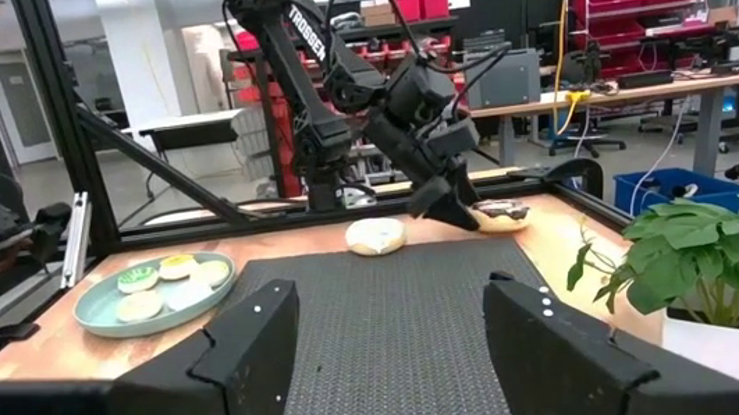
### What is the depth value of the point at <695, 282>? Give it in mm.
~246 mm.

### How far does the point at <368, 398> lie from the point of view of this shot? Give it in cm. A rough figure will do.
~34 cm.

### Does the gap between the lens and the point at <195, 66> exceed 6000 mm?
No.

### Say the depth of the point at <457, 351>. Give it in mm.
~381 mm.

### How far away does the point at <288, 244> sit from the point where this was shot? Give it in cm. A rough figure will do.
~66 cm.

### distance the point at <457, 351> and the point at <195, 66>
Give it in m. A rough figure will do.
~4.86 m.

